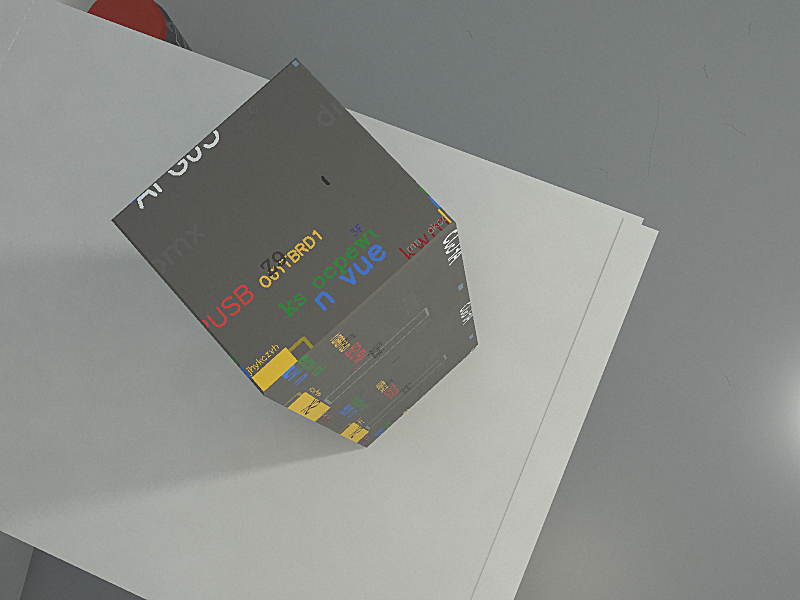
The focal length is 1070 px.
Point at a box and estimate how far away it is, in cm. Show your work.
Location: (311, 258)
Edges: (223, 347), (413, 180)
Size in the image = √((413 − 223)² + (347 − 180)²) = 253 px
Actual size ≈ 7.0 cm
Distance = focal length × actual size / size in the image = 1070 × 7.0 / 253 = 29.6 cm
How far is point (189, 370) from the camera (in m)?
0.52
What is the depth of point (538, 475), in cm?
49.1
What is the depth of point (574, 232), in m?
0.51
